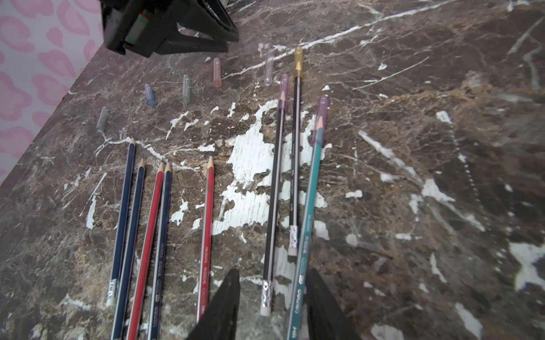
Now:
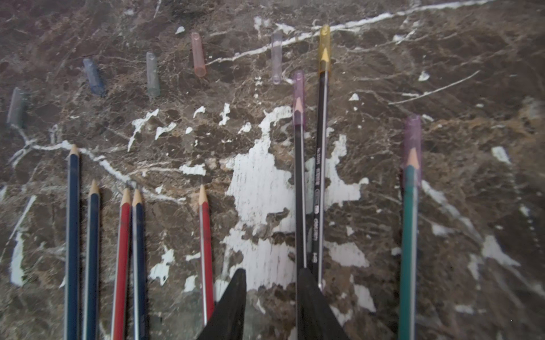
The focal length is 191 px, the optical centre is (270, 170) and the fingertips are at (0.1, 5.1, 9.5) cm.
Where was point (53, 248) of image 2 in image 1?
[112, 204]
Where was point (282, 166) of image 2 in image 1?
[268, 141]
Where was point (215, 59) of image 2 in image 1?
[229, 74]
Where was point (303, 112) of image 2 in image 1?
[285, 101]
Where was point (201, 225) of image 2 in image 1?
[207, 183]
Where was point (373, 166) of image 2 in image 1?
[336, 134]
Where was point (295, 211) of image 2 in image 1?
[273, 169]
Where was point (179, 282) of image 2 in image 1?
[189, 223]
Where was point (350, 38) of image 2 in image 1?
[327, 47]
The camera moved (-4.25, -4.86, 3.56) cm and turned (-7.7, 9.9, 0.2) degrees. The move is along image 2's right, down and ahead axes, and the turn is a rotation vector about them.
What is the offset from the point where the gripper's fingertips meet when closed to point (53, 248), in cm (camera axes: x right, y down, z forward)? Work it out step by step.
Match in image 1: (112, 204)
Lens distortion: small
With the camera's turn undone = (112, 204) rotated by (7.7, -9.9, -0.2) degrees = (50, 182)
Shift in y = 182 - 248 = -66 px
Pixels from centre = 182 - 170 = 12 px
Depth = (focal length × move down - pixels from centre × move ahead) / shift = (191 × (-4.86) - 12 × 3.56) / (-66) = (-928.26 - 42.72) / (-66) = -970.98 / (-66) = 14.7 cm
Right of the camera ≈ -16.8 cm
Down from the camera ≈ 5.6 cm
Offset = (right, down, depth) - fingertips = (-16.8, 5.6, 14.7) - (0.1, 5.1, 9.5) = (-16.9, 0.5, 5.2) cm
Between the fingers? no
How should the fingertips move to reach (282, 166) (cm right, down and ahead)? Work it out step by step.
Match in image 1: (268, 141)
Lens distortion: small
With the camera's turn undone = (268, 141) rotated by (7.7, -9.9, -0.2) degrees = (234, 113)
Shift in y = 113 - 166 = -53 px
Pixels from centre = 113 - 170 = -57 px
Depth = (focal length × move down - pixels from centre × move ahead) / shift = (191 × (-4.86) - (-57) × 3.56) / (-53) = (-928.26 - (-202.92)) / (-53) = -725.34 / (-53) = 13.7 cm
Right of the camera = (x - centre x) × depth / focal length = (282 - 270) × 13.7 / 191 = 0.9 cm
Down from the camera = (y - centre y) × depth / focal length = (166 - 170) × 13.7 / 191 = -0.3 cm
Offset = (right, down, depth) - fingertips = (0.9, -0.3, 13.7) - (0.1, 5.1, 9.5) = (0.8, -5.4, 4.2) cm
Between the fingers? no
